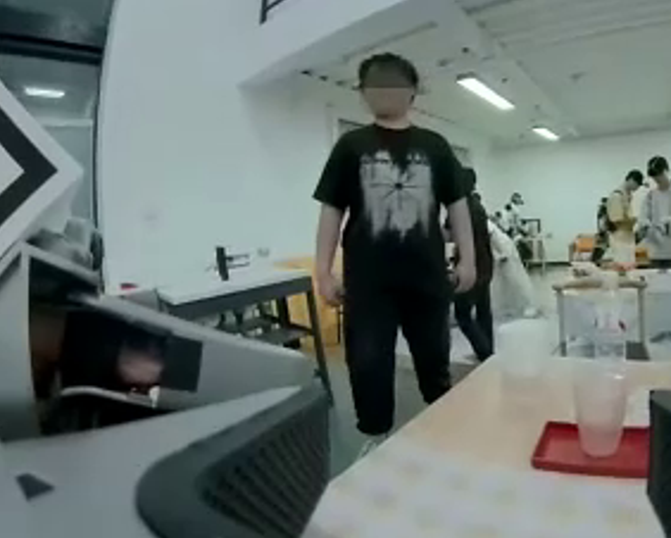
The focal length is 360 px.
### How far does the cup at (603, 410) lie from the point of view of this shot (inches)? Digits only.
14.7

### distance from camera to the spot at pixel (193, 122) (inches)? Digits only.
115.3

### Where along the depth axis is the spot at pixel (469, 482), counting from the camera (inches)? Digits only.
17.2

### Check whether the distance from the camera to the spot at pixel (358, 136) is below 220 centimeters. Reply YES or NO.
YES

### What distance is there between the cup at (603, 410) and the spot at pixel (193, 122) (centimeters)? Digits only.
326.9

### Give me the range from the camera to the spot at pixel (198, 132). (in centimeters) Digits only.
296.7

